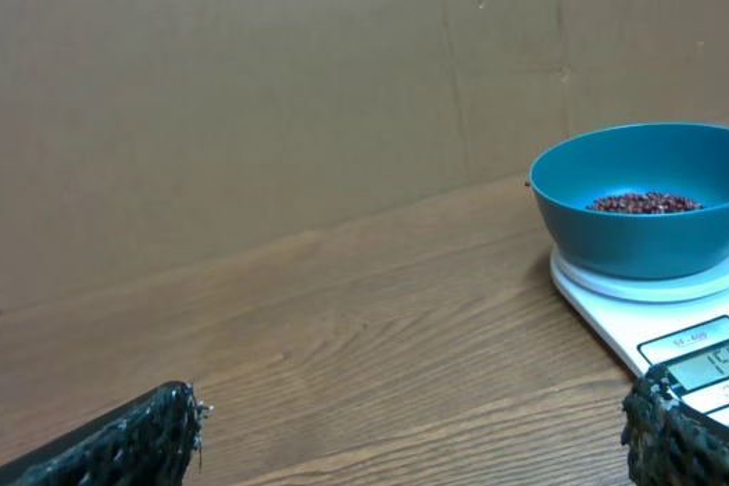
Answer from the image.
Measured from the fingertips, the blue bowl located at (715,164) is three hundred seventy-one millimetres away.
